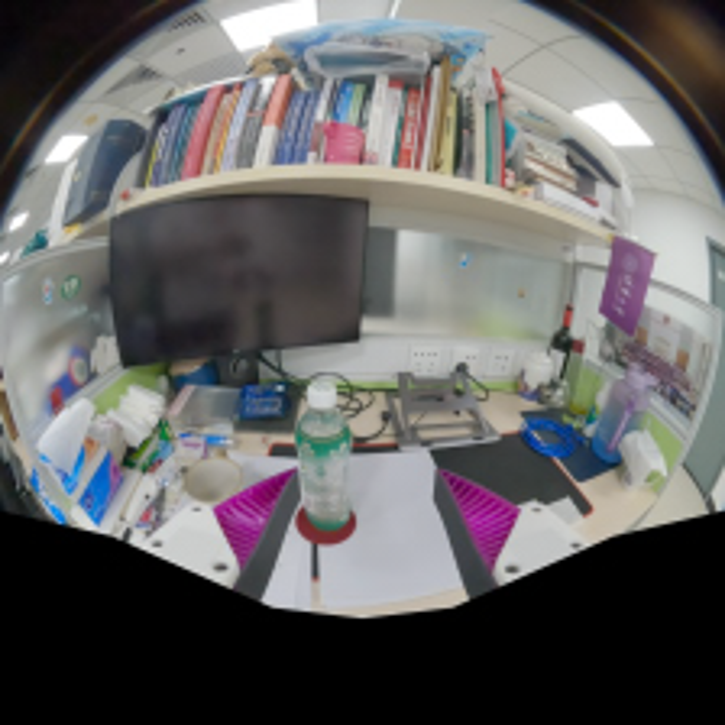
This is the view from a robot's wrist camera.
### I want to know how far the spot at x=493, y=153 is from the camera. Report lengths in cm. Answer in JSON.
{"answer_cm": 35.6}

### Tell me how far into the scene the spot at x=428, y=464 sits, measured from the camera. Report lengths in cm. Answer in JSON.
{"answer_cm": 48.7}

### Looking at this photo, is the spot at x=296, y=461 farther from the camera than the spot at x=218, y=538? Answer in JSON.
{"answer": true}

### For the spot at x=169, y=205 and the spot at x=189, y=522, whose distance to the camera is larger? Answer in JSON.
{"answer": "spot at x=169, y=205"}

